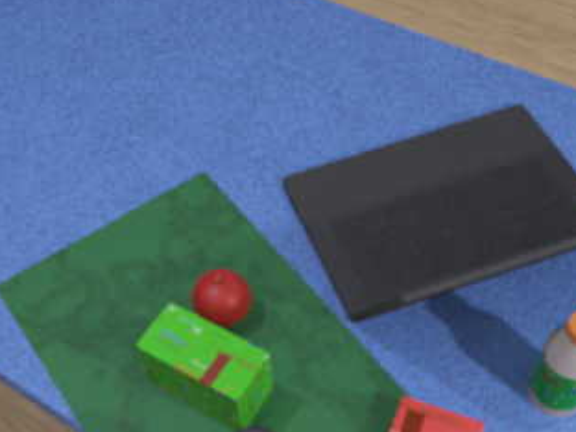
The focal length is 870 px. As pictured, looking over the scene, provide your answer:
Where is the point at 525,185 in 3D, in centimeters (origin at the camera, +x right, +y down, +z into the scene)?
(27.1, -3.4, 102.8)

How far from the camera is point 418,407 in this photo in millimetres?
837

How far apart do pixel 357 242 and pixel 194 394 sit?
26.3 cm

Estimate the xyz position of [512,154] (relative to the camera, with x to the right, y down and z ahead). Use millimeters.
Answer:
(264, -72, 1059)

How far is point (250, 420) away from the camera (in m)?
0.855

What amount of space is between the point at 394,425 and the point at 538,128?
0.446 m

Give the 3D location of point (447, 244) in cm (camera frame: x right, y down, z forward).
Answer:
(17.5, 3.2, 97.7)

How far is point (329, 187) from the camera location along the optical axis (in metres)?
1.036

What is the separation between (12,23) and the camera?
1.274 meters

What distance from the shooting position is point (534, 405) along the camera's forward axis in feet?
2.834

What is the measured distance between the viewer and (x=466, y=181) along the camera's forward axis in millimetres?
1035

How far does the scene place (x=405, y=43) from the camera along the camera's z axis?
1209 millimetres

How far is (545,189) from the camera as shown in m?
1.024

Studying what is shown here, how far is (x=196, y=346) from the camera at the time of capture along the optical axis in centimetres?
83.4
